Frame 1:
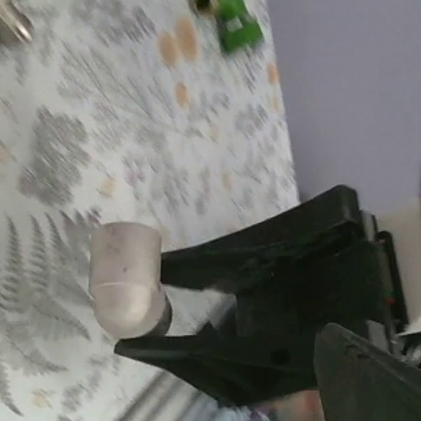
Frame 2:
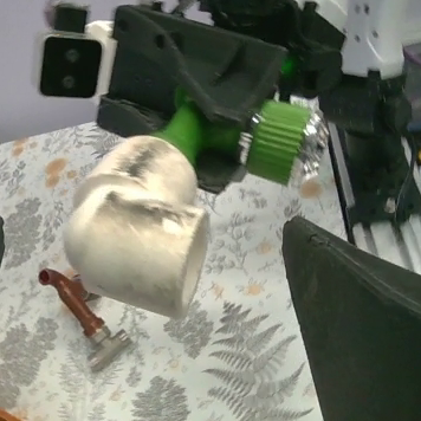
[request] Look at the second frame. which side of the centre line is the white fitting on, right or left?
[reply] left
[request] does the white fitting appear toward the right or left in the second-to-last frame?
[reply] left
